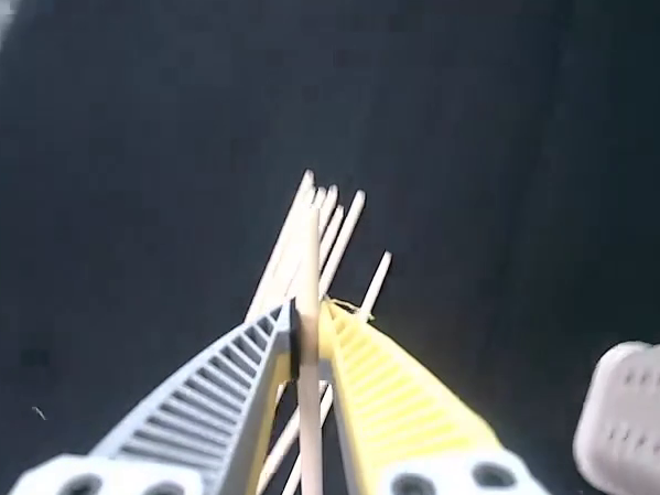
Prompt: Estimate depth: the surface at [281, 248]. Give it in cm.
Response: approximately 29.9 centimeters

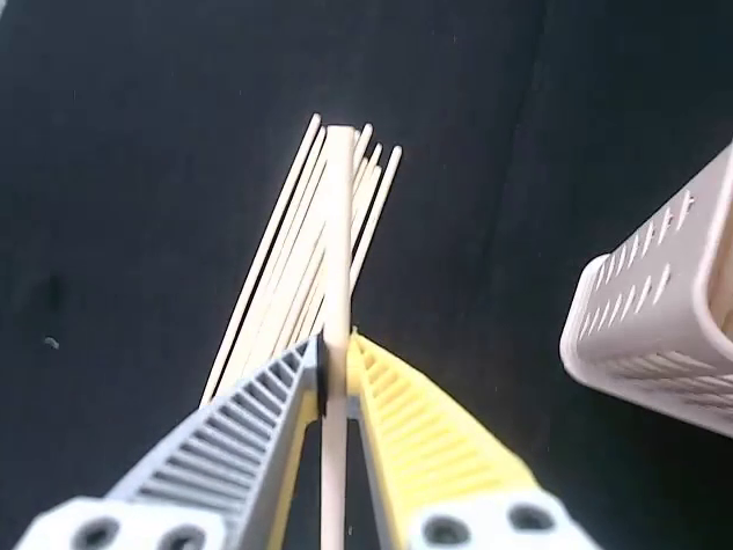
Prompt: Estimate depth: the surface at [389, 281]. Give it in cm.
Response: approximately 31.3 centimeters

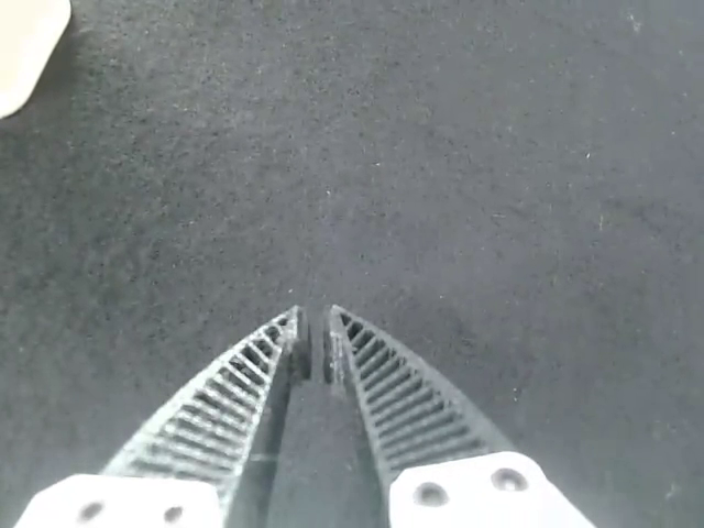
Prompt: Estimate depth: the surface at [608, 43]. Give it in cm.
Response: approximately 24.6 centimeters

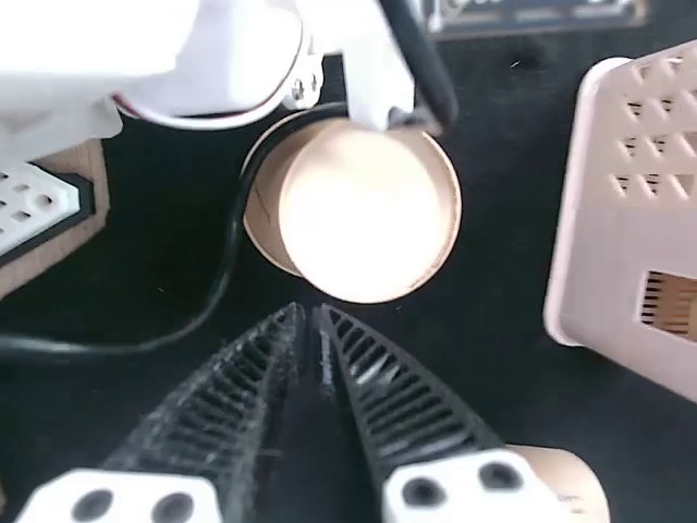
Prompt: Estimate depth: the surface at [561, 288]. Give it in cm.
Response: approximately 24.9 centimeters

